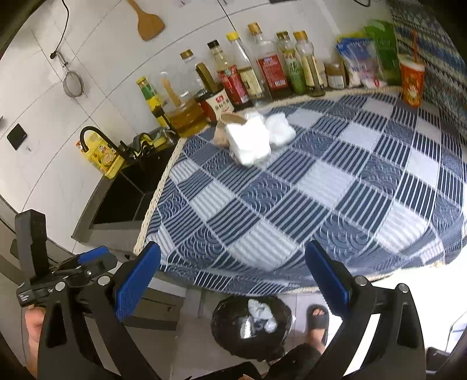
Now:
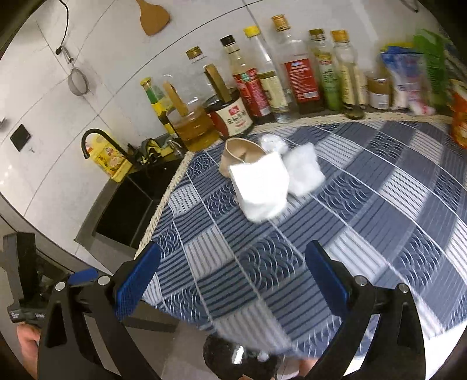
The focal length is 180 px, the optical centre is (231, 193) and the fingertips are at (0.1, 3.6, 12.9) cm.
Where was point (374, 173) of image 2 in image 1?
[333, 128]
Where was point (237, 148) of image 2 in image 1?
[228, 121]
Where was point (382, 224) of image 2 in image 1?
[345, 156]
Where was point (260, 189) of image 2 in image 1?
[250, 140]
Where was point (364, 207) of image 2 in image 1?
[329, 148]
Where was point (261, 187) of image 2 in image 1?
[251, 139]
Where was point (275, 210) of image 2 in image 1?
[262, 154]
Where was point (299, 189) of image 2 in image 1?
[277, 139]
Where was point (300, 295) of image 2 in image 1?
[294, 208]
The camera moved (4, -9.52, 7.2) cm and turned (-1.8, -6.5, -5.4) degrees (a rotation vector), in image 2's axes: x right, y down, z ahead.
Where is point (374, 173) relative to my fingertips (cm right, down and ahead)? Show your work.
Match in image 1: (333, 128)
Lens distortion: too large to triangulate
Estimated depth ≈ 21.6 cm
Right of the camera ≈ 22.5 cm
Down from the camera ≈ -3.2 cm
From the fingertips = (right, down, depth) - fingertips = (22.5, -3.2, 21.6) - (0.1, 3.6, 12.9) = (22.4, -6.8, 8.7) cm
If I closed now, would that point be between the fingertips? no
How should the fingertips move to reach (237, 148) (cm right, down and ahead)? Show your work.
Match in image 1: (228, 121)
Lens distortion: too large to triangulate
Estimated depth ≈ 28.0 cm
Right of the camera ≈ 1.0 cm
Down from the camera ≈ -7.2 cm
From the fingertips = (right, down, depth) - fingertips = (1.0, -7.2, 28.0) - (0.1, 3.6, 12.9) = (0.9, -10.8, 15.1) cm
If I closed now, would that point be between the fingertips? no
